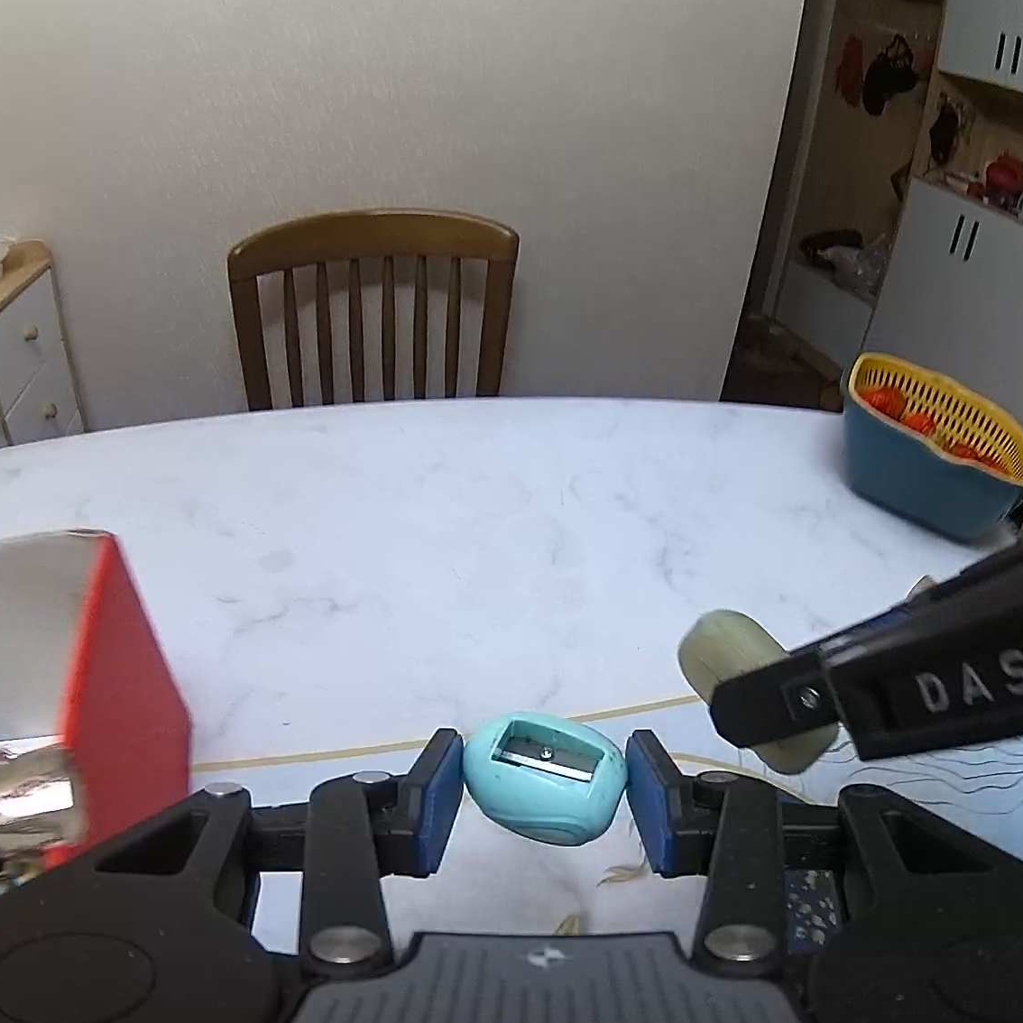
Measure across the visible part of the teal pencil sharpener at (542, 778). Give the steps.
Real size ≈ 2.9 cm
Endpoints: (524, 837), (561, 718)
Size in pixels = √((561 - 524)² + (837 - 718)²) = 125 px
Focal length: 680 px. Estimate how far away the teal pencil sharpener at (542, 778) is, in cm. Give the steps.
Depth = focal length · real size / size in pixels = 680 · 2.9 / 125 = 15.8 cm
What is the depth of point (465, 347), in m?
1.108
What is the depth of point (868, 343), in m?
2.328
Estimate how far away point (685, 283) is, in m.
1.203
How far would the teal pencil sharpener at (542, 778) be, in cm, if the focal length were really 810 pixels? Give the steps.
Depth = focal length · real size / size in pixels = 810 · 2.9 / 125 = 18.8 cm
